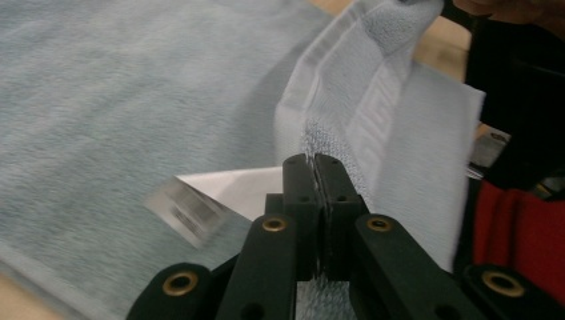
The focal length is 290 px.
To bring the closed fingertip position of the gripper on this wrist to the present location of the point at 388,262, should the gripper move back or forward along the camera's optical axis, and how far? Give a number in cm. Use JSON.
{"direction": "back", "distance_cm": 5.5}

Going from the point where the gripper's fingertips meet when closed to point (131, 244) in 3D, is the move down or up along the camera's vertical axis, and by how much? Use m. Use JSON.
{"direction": "down", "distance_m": 0.032}

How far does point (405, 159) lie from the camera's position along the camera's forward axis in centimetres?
22.9

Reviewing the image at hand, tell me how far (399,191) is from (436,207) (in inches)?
1.16

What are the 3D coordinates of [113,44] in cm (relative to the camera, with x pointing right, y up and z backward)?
(-12.4, 8.5, -21.1)

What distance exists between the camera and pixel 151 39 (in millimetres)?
226

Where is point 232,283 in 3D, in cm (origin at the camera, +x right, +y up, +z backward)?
(-0.9, -2.3, -5.3)

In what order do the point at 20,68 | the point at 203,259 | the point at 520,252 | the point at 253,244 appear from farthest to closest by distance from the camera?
the point at 520,252, the point at 20,68, the point at 203,259, the point at 253,244

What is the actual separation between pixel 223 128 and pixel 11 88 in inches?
4.72

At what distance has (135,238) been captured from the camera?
13.7 cm

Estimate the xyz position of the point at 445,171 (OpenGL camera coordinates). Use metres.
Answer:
(0.131, -0.009, -0.232)

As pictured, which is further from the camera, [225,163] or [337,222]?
[225,163]

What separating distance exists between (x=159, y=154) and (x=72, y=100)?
63 millimetres

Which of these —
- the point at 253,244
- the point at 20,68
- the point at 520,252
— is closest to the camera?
the point at 253,244

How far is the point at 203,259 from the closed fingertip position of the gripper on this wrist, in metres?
0.06

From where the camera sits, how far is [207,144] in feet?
0.59

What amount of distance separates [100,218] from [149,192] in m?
0.03

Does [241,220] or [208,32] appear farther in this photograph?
[208,32]

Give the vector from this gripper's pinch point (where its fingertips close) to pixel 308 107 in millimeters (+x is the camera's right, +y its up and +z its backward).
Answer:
(5, 38, -55)

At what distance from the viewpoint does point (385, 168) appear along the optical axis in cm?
21.5

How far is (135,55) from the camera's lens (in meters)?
0.21

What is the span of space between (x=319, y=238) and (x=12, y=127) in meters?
0.17

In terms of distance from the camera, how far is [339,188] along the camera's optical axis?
8.6cm

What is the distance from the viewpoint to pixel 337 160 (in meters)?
0.11

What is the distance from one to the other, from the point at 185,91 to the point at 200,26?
0.09 metres

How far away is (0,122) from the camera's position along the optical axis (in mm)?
149

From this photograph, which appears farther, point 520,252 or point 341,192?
point 520,252
